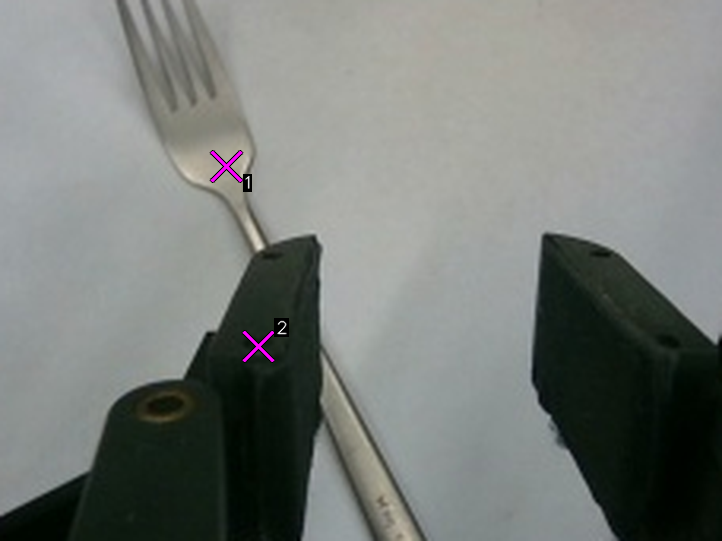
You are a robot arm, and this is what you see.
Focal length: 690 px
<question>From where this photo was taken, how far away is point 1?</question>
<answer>195 mm.</answer>
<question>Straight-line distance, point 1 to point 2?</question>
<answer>It comes to 127 mm.</answer>
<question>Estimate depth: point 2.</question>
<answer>Maybe 78 mm.</answer>
